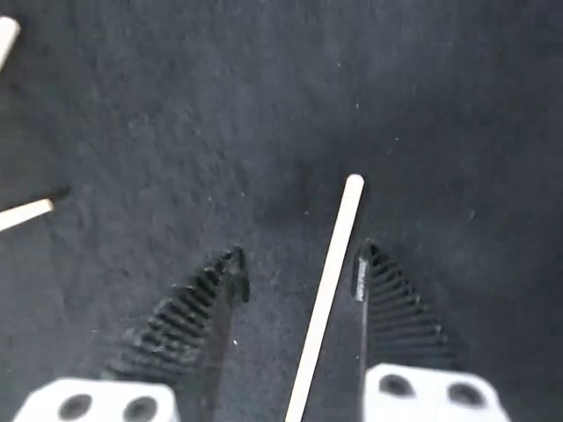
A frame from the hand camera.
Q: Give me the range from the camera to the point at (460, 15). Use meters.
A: I'd estimate 0.130 meters.
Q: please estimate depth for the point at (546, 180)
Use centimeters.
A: Roughly 14.1 centimeters from the viewpoint.
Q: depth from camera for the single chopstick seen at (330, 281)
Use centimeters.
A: About 15.0 centimeters.
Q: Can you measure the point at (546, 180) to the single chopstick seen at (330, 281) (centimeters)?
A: 8.4 centimeters
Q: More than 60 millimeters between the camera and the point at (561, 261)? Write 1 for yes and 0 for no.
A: 1
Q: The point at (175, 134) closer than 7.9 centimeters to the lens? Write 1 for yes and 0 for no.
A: 0
